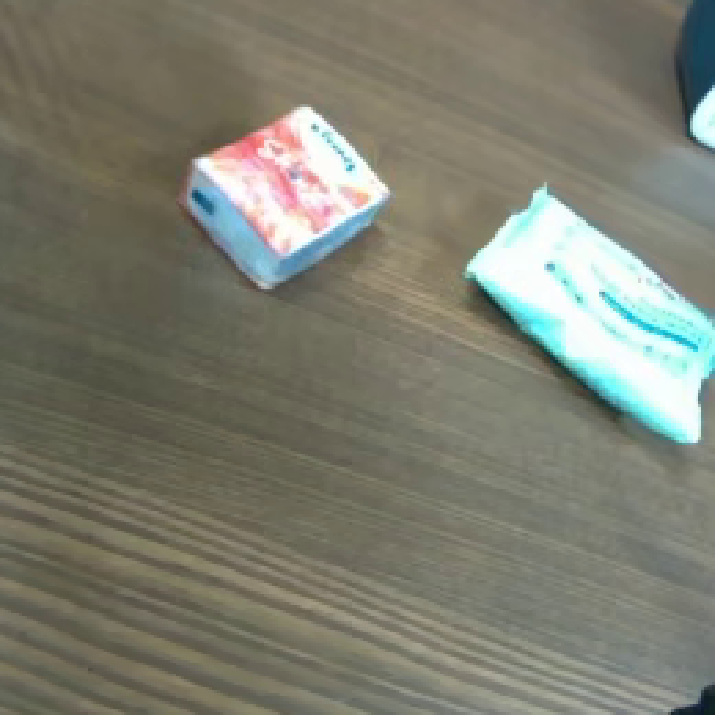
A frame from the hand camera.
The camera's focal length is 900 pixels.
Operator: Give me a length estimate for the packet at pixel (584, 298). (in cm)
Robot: Roughly 11.1 cm.
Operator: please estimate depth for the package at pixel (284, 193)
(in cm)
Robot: The depth is 35.2 cm.
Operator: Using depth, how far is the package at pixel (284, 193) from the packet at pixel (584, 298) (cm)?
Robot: Just about 14.0 cm.
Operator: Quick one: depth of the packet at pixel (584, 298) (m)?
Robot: That's 0.386 m.
